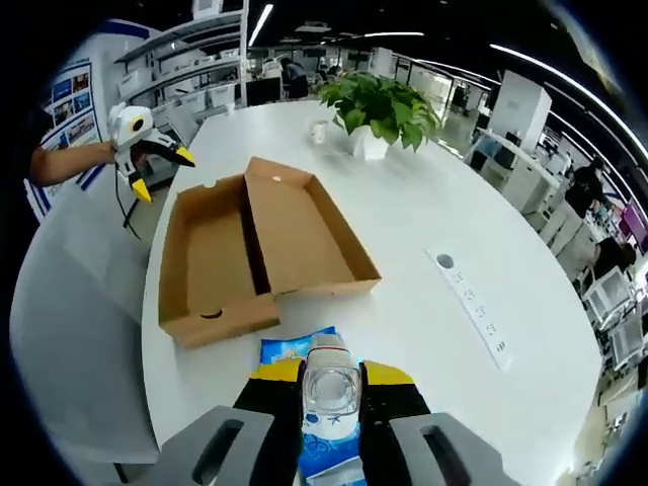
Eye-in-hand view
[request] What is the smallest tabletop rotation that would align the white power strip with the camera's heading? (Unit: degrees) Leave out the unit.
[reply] 25
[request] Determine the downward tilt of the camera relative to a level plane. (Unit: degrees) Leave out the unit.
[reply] 47
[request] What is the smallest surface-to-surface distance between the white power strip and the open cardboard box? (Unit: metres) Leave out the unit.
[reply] 0.15
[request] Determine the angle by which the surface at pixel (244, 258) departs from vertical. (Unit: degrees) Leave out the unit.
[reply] 89
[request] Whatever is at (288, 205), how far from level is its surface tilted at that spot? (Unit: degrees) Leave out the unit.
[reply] 30
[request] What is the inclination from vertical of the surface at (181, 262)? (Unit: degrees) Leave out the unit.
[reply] 4
